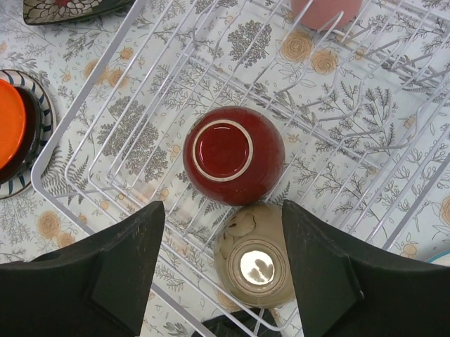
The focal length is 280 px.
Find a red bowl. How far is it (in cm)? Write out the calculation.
Location: (233, 150)
Endpoints: (192, 127), (275, 182)
Apparent size = sqrt((275 - 192)^2 + (182 - 127)^2) = 100 px
Physical size ≈ 10.2 cm
Depth = focal length * physical size / apparent size = 280 * 10.2 / 100 = 28.6 cm
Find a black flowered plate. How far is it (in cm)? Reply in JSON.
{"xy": [39, 12], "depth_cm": 41.8}
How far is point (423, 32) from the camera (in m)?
0.311
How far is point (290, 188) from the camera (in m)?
0.330
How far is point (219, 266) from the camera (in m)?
0.271
